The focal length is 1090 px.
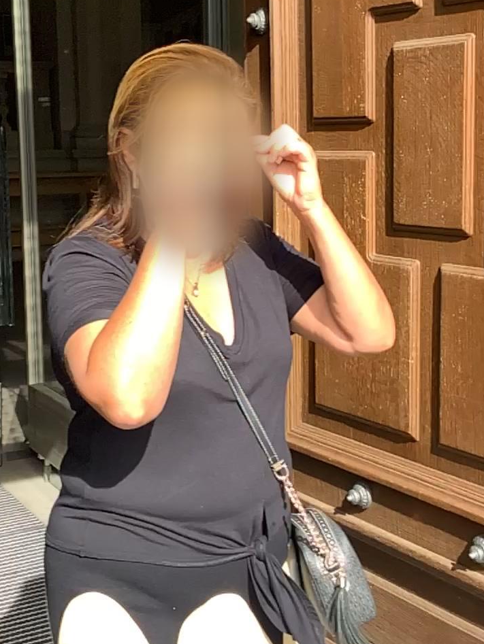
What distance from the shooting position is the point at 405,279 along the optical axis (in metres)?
2.19

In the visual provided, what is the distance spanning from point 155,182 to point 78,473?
45cm

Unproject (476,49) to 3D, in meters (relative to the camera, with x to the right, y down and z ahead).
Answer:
(0.43, -0.50, 1.97)

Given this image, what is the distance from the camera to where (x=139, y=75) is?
146cm

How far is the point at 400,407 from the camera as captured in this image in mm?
2277

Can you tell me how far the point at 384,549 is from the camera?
2.36m

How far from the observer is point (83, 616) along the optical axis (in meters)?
1.52

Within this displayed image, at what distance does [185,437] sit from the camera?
4.88ft

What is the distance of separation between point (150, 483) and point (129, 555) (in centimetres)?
10

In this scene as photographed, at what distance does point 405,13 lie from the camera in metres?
2.12

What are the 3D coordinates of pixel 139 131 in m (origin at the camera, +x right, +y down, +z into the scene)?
(-0.13, -0.25, 1.42)

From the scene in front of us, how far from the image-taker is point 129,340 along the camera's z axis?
1328mm

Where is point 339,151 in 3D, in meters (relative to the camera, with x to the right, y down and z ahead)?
(0.21, -0.37, 2.35)

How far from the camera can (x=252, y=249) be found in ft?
5.38
